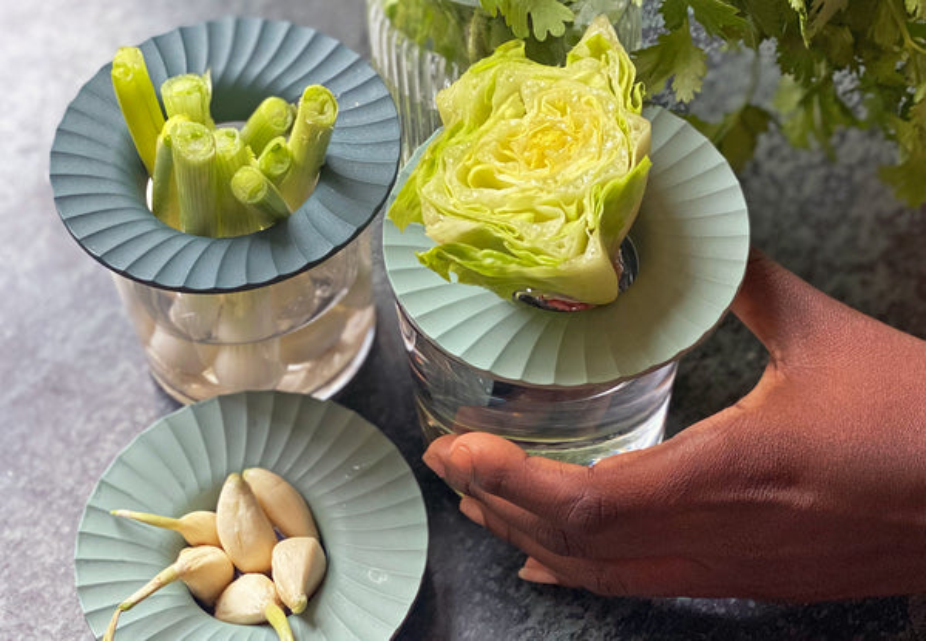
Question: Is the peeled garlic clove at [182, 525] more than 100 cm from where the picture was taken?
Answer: no

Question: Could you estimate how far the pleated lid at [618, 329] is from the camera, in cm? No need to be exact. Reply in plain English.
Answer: Seen from the camera, the pleated lid at [618, 329] lies at a depth of 49 cm.

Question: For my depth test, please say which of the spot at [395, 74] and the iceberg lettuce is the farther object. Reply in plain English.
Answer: When the spot at [395, 74] and the iceberg lettuce are compared by camera distance, the farther is the spot at [395, 74].

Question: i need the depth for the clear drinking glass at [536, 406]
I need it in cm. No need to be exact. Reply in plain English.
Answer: In this image, the depth of the clear drinking glass at [536, 406] is roughly 52 cm.

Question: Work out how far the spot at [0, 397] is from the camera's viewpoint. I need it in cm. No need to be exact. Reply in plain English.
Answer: Along the camera's viewing axis, the spot at [0, 397] is 59 cm out.

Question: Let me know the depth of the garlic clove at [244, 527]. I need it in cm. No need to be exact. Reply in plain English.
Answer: The camera's distance to the garlic clove at [244, 527] comes out to 52 cm.

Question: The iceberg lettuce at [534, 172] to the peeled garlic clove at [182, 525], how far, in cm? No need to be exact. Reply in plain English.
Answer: The distance separating the iceberg lettuce at [534, 172] and the peeled garlic clove at [182, 525] is roughly 16 cm.

